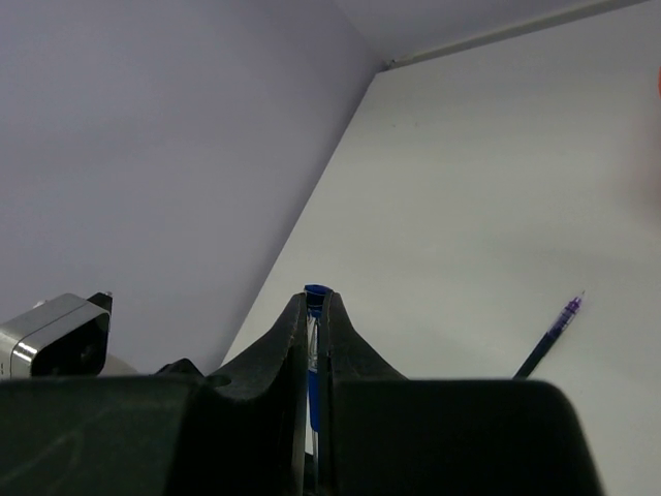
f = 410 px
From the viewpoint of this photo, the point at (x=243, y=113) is 66 cm away.
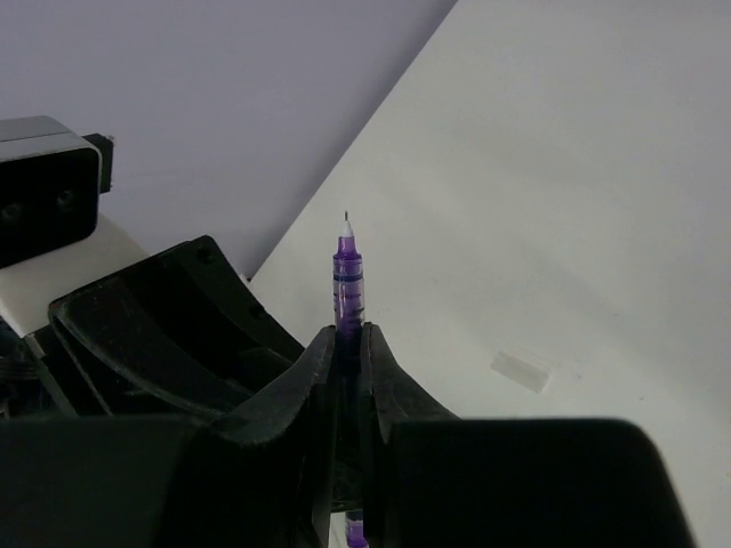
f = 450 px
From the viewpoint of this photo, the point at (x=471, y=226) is 41 cm away.
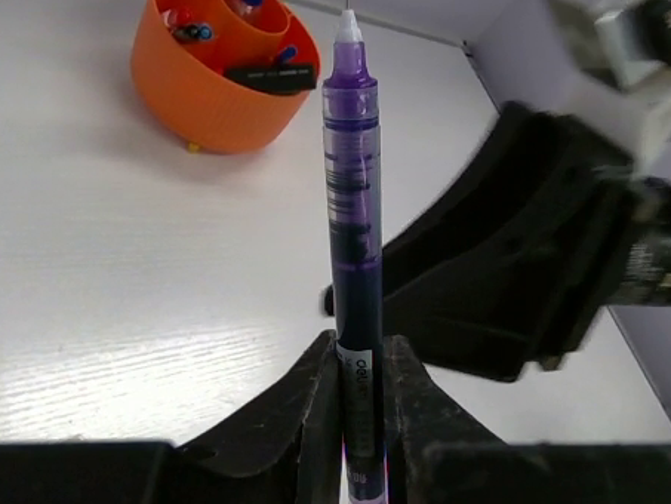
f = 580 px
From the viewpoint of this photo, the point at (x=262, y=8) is 49 cm away.
